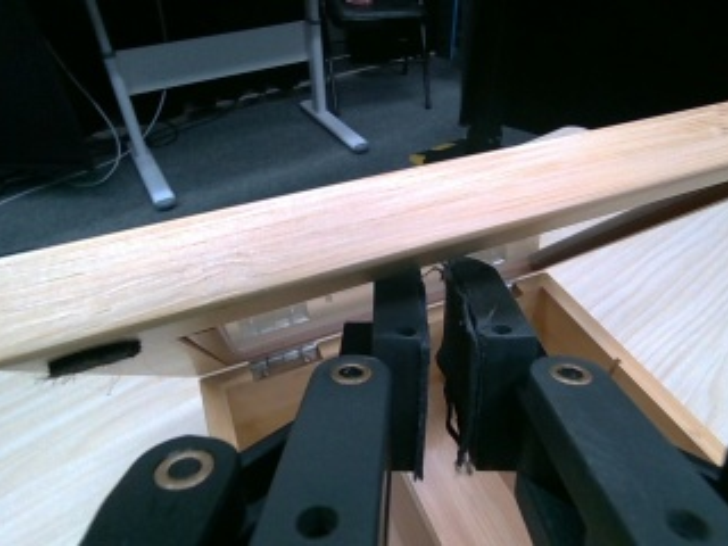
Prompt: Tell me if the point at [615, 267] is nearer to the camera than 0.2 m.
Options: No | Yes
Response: No

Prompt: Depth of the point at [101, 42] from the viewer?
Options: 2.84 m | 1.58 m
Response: 1.58 m

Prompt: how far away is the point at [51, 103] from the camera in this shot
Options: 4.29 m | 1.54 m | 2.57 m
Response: 1.54 m

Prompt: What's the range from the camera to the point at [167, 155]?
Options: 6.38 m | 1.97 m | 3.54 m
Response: 1.97 m

